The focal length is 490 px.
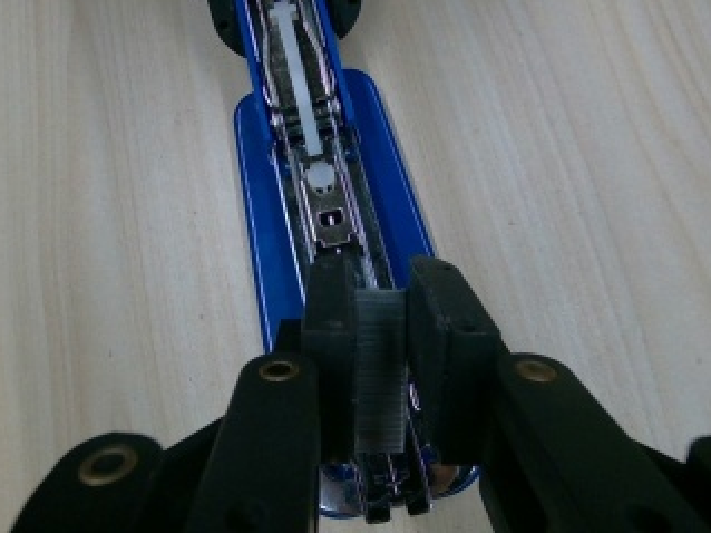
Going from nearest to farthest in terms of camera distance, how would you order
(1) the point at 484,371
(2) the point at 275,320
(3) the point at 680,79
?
(1) the point at 484,371
(2) the point at 275,320
(3) the point at 680,79

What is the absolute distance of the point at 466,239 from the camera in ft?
0.51

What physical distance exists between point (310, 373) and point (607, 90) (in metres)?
0.15

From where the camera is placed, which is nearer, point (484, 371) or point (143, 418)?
point (484, 371)

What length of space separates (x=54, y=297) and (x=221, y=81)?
0.305 feet

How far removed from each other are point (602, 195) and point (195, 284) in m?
0.13

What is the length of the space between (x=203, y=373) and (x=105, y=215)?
6.4 cm

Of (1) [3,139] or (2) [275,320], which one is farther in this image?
(1) [3,139]

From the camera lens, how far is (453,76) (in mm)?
166

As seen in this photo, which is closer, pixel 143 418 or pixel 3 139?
pixel 143 418

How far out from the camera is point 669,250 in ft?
0.50

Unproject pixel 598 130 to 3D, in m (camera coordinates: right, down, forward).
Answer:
(0.079, -0.044, 0.160)

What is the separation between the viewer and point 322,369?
7.5 cm

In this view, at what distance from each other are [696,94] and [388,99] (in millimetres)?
100

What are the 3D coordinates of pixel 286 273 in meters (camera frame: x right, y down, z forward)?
(-0.021, 0.002, 0.144)

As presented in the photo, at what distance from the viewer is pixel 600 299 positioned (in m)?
0.15

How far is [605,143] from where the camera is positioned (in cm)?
15.9

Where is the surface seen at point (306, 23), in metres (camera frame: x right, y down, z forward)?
(-0.014, -0.069, 0.137)

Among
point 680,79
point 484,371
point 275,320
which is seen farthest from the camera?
point 680,79

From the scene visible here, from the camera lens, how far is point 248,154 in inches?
6.01

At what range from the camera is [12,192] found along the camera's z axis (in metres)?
0.16

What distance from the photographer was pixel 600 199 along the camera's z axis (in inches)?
6.14

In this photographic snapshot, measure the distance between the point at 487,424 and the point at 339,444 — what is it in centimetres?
2.3
